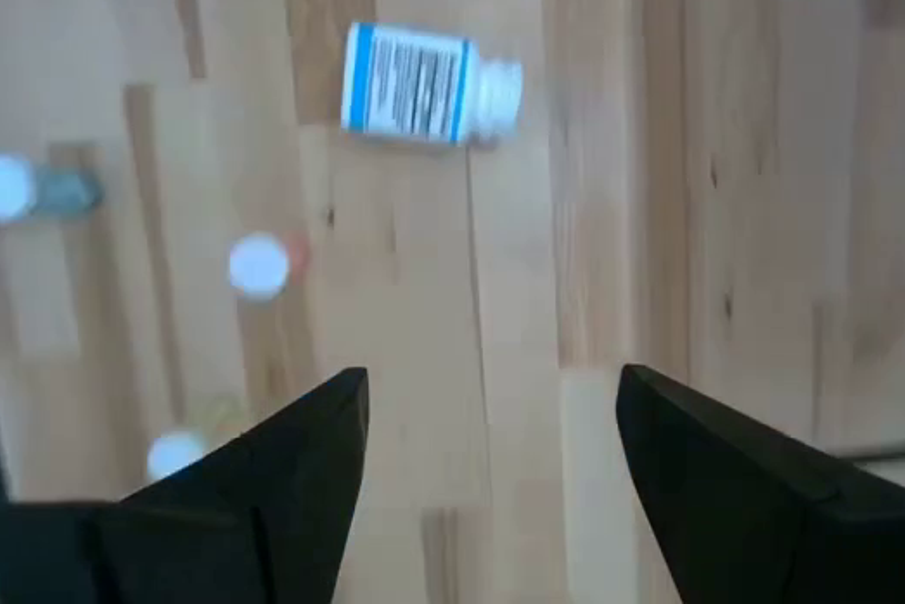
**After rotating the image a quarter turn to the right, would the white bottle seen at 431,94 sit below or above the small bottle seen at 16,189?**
below

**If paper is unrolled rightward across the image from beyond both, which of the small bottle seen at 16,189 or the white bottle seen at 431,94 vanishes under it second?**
the white bottle

